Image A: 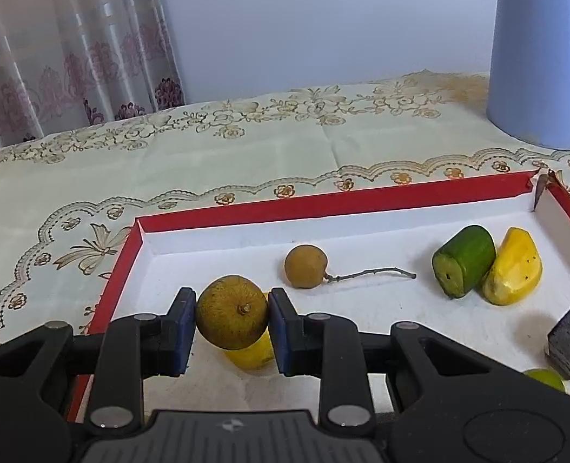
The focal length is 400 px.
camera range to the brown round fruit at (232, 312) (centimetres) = 13.1
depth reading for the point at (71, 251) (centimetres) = 31.2
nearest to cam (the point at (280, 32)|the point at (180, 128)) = point at (180, 128)
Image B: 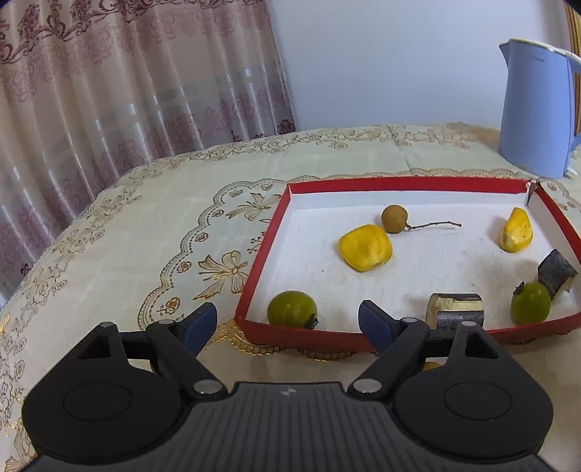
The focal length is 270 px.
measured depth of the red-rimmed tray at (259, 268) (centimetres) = 22.3
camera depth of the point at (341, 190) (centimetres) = 30.1
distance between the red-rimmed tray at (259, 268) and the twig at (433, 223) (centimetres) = 18.2
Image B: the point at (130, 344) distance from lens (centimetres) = 8.2
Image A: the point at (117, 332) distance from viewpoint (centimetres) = 8.7
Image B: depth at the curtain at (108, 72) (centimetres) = 58.4
